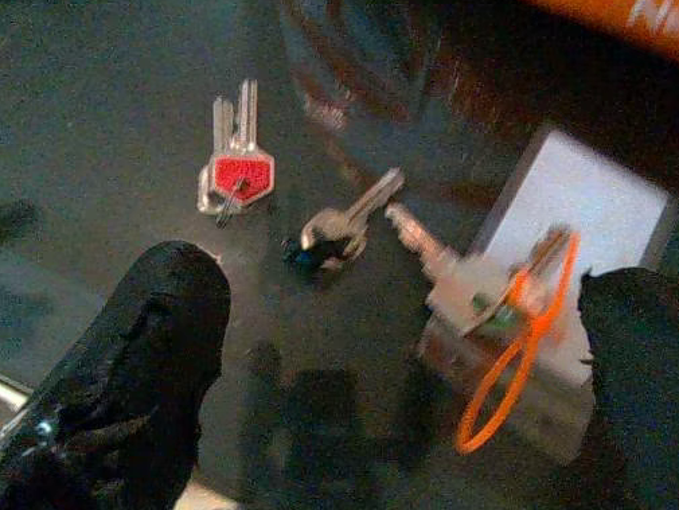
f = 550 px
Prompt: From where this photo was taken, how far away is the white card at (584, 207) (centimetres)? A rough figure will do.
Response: 19 cm

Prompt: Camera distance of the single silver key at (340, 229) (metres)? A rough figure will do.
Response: 0.18 m

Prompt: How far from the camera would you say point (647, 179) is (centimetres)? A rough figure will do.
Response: 19 cm

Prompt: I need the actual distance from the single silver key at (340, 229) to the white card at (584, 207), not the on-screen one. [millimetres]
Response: 87 mm

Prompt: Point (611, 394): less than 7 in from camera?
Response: yes

